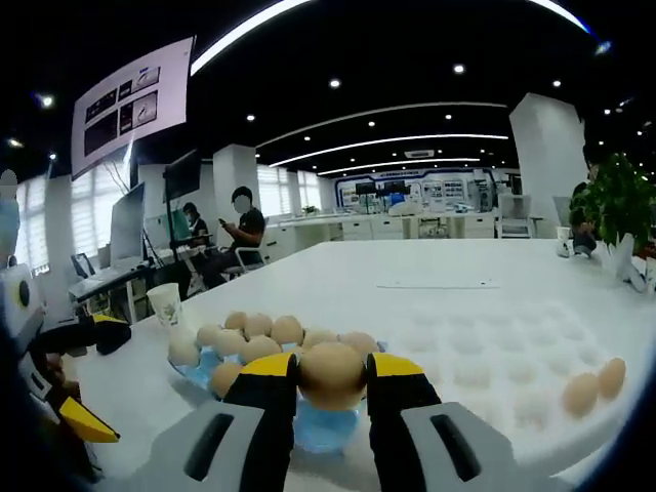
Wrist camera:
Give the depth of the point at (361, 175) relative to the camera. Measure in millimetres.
5833 millimetres.
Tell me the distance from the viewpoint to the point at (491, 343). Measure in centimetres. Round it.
17 centimetres.
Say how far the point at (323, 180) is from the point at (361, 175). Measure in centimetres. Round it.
114 centimetres.
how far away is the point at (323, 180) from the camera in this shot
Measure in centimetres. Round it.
616 centimetres.
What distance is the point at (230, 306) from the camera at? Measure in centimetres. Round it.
43 centimetres.
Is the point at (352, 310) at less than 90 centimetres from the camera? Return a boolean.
True
